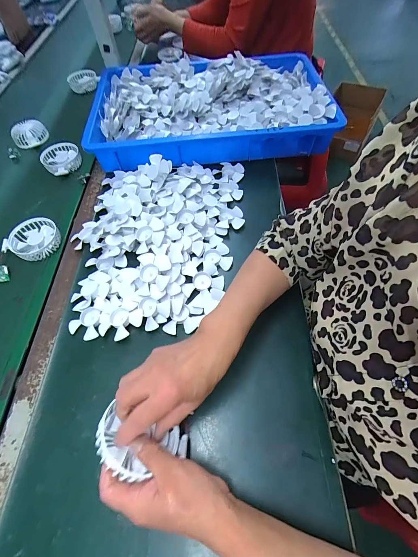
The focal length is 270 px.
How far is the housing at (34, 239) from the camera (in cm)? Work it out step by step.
Opposite edges: (2, 241), (61, 241)
True size ≈ 11.7 cm
Size in the image = 61 - 2 = 59 px
Distance = focal length * true size / size in the image = 270 * 11.7 / 59 = 53.5 cm
